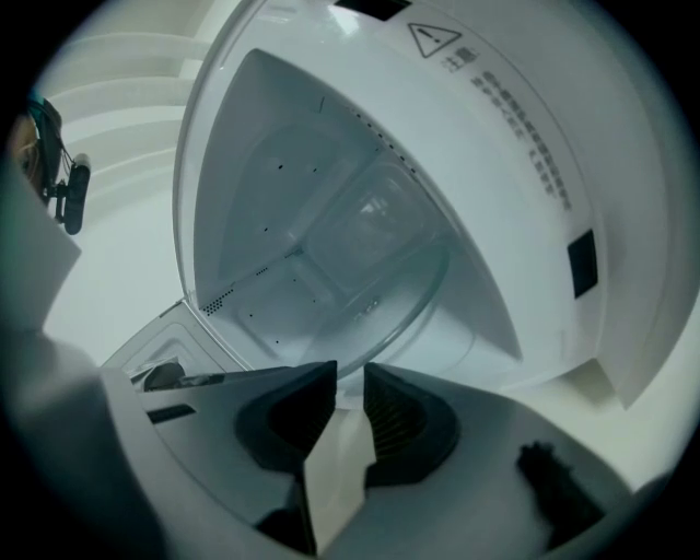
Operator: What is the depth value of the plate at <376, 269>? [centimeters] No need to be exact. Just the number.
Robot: 35
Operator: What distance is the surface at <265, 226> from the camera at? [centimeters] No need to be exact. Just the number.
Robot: 21
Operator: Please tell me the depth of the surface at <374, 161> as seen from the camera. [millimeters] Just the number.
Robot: 235
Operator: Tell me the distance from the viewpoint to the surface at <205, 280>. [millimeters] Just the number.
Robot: 146
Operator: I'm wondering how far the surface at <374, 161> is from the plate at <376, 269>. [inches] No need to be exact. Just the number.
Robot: 8
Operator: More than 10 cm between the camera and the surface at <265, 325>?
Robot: yes
